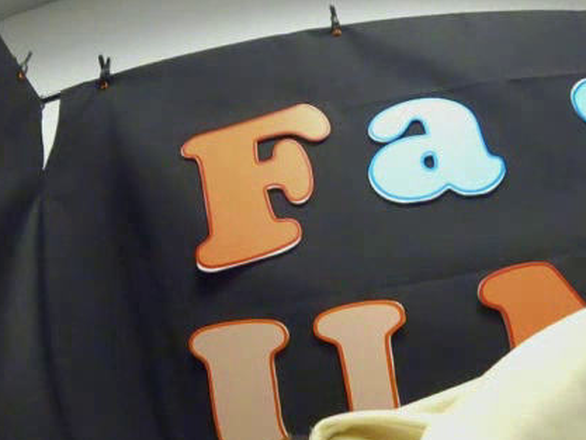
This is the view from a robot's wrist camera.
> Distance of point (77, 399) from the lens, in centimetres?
64.3cm
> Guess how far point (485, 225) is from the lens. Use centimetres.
59.7cm
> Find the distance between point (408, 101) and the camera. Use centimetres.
73.5cm
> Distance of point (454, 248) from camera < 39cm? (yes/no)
no
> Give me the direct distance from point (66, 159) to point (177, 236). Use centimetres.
37.4cm
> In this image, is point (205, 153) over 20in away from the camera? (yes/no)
yes
